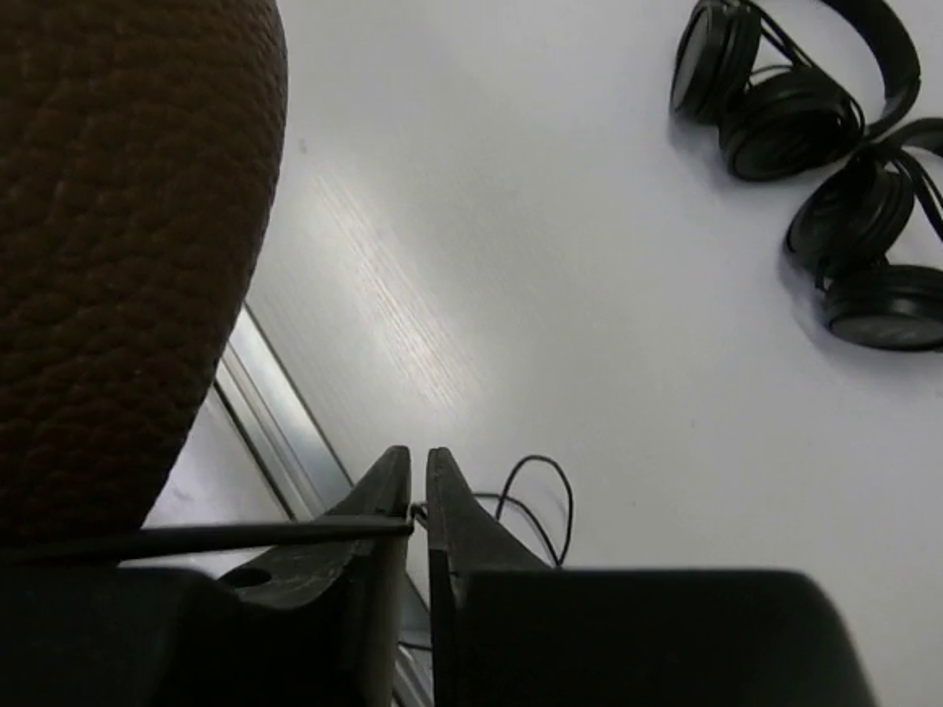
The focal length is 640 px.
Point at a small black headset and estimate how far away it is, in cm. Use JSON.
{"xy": [888, 306], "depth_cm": 34.8}
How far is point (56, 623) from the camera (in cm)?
3.2
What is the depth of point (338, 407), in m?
0.39
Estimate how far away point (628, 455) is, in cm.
38.8
